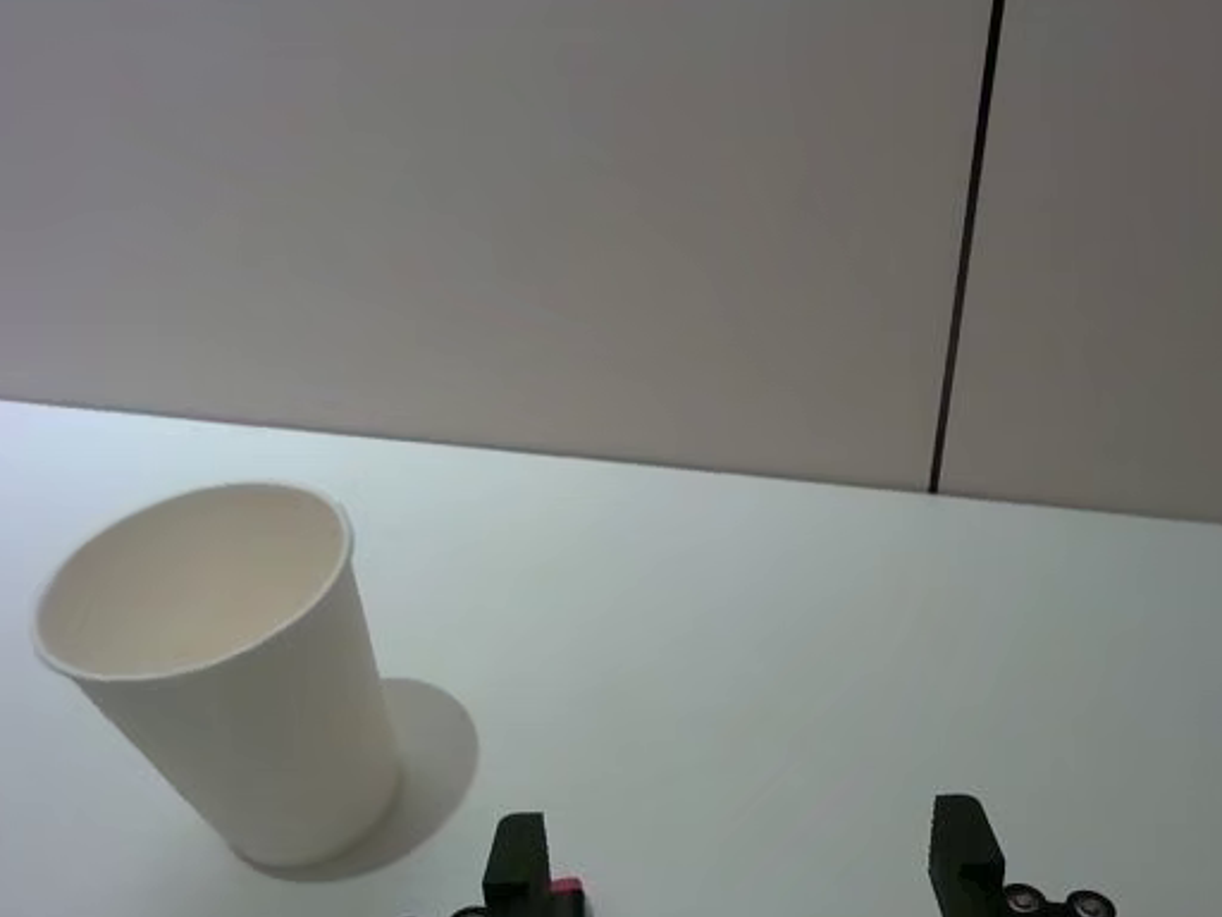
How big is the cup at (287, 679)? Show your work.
Physical size ≈ 12.5 cm
Endpoints: (126, 518), (394, 786)
Apparent size = √((394 - 126)² + (786 - 518)²) = 379 px
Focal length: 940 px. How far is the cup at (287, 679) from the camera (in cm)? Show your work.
Depth = focal length · physical size / apparent size = 940 · 12.5 / 379 = 31.0 cm
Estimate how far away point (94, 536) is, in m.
0.29
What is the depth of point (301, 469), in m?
0.51
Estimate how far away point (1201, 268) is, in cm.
36.9
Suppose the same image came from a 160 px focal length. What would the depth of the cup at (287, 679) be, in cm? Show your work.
Depth = focal length · physical size / apparent size = 160 · 12.5 / 379 = 5.3 cm
